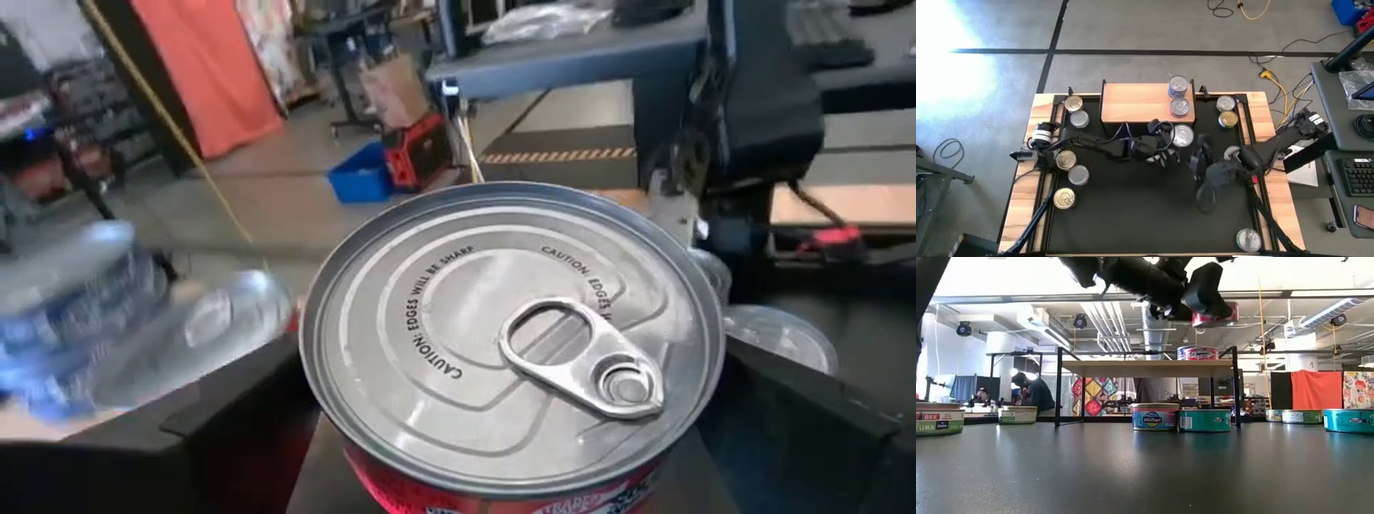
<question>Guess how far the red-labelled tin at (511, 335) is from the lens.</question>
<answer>95 mm</answer>
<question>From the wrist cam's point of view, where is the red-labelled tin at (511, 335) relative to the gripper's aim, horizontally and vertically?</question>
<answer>right: 0 mm and up: 8 mm</answer>
